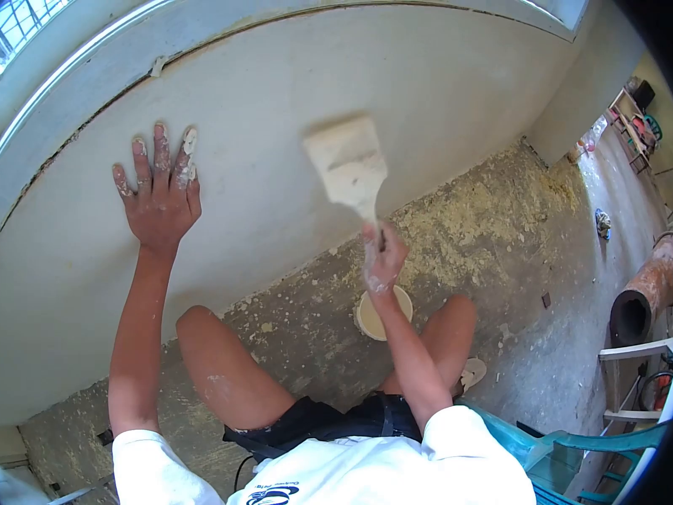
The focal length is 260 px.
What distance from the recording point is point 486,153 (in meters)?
0.974

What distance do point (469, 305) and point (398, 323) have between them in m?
0.285

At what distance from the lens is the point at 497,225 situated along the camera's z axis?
0.895m

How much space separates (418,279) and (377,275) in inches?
20.58

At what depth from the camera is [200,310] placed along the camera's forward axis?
1.489 feet

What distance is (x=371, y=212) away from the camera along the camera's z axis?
1.163ft

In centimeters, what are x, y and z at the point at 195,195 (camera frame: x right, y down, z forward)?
(-15.7, -6.5, 25.3)

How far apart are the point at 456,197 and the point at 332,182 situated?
2.548ft

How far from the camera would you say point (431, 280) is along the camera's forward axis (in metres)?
0.825

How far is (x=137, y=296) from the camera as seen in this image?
0.776ft

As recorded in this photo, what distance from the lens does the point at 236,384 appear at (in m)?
0.386

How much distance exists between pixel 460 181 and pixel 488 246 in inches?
11.06

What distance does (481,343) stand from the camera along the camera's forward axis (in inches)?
30.33

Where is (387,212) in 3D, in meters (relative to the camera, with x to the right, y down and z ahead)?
(0.175, -0.137, 0.868)

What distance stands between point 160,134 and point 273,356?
0.701 meters

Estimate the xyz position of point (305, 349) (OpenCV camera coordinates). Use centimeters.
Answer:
(-8.9, 29.6, 74.3)

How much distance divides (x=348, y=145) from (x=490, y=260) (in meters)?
0.812

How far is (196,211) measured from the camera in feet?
0.869
